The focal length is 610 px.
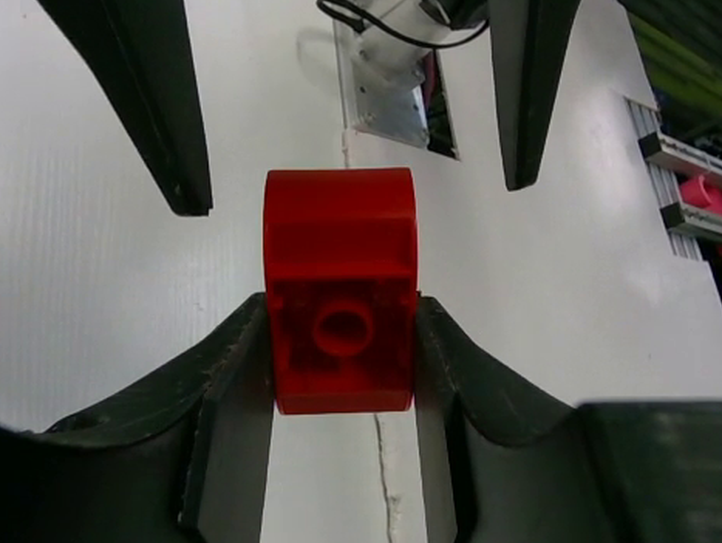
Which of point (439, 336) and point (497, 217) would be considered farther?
point (497, 217)

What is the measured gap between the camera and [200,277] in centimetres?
37.7

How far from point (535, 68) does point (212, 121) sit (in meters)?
0.343

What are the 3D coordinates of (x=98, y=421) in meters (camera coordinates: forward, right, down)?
(0.076, -0.032, 0.018)

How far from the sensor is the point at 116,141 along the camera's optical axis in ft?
1.220

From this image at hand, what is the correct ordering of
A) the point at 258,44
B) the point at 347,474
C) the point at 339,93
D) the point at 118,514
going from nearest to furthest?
1. the point at 118,514
2. the point at 347,474
3. the point at 258,44
4. the point at 339,93

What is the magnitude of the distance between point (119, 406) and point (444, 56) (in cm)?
59.4

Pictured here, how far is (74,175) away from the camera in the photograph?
35.0cm

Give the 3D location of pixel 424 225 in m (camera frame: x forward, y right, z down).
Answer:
(0.508, 0.054, -0.039)

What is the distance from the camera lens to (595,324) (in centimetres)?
61.5

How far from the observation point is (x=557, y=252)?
61.5 cm

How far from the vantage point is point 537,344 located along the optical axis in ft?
1.793

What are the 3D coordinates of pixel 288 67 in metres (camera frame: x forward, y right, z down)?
(0.480, -0.058, -0.164)

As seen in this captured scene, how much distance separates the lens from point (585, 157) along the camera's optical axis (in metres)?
0.720

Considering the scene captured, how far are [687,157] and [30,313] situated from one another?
84.5 centimetres

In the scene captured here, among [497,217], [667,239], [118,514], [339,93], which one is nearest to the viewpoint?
[118,514]

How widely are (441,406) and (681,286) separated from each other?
30.60 inches

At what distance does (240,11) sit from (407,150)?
17.9 centimetres

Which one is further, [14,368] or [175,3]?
[14,368]

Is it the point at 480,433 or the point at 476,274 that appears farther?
the point at 476,274

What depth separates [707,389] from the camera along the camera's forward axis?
2.336ft

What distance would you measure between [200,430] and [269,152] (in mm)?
379

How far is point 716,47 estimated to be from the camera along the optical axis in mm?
4182
